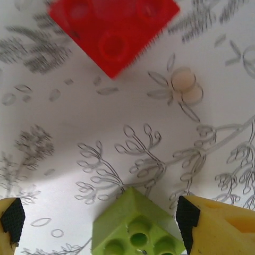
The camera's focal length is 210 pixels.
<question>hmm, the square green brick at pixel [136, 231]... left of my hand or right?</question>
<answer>Right.</answer>
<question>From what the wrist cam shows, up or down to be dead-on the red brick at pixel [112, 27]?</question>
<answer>Up.</answer>
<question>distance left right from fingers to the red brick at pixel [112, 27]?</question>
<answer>Right: 0.004 meters.</answer>
